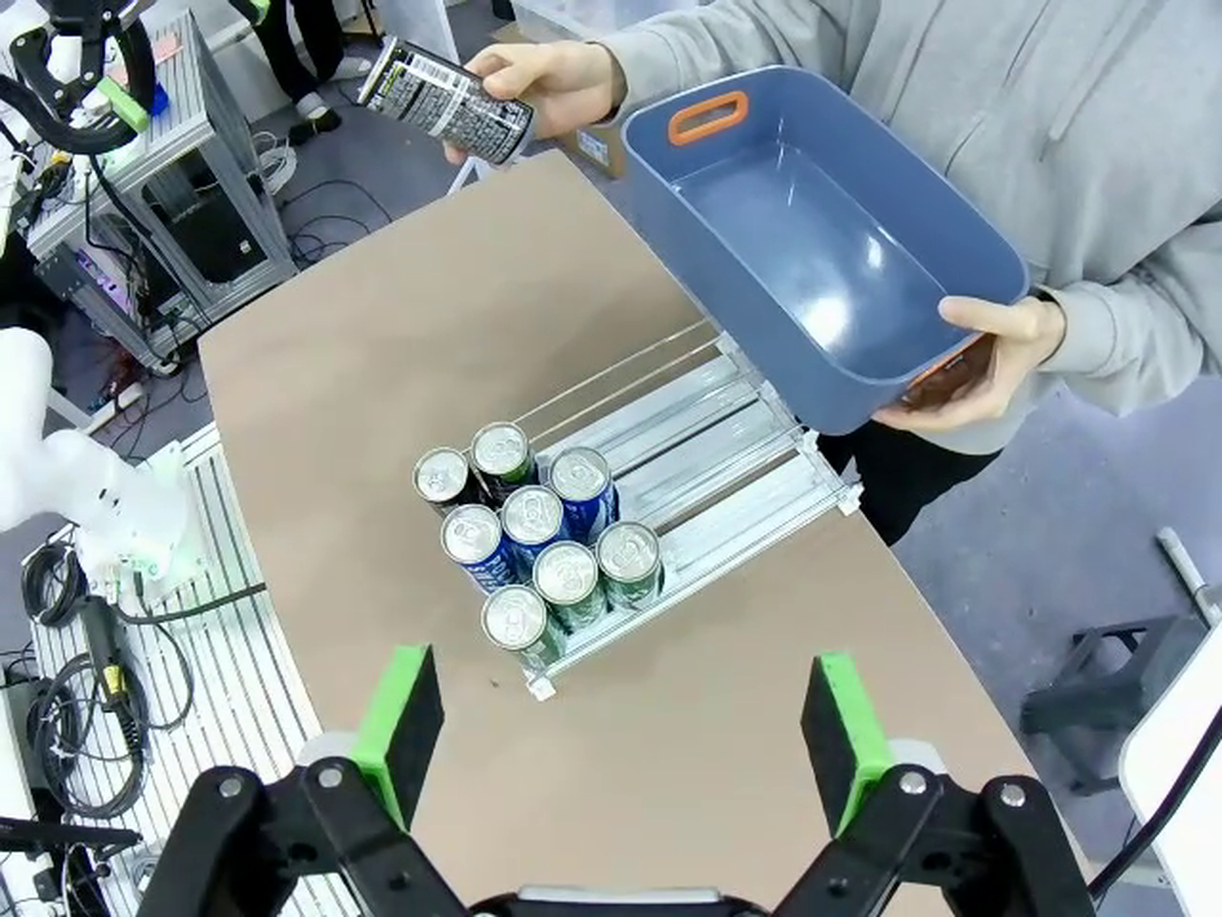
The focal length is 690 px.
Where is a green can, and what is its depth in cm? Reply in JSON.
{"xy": [520, 625], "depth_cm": 52.6}
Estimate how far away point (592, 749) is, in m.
0.616
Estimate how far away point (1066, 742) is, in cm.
136.3
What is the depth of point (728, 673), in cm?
63.5
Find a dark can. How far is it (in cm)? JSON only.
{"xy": [413, 86], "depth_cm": 37.8}
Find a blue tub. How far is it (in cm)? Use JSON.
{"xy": [821, 243], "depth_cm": 53.1}
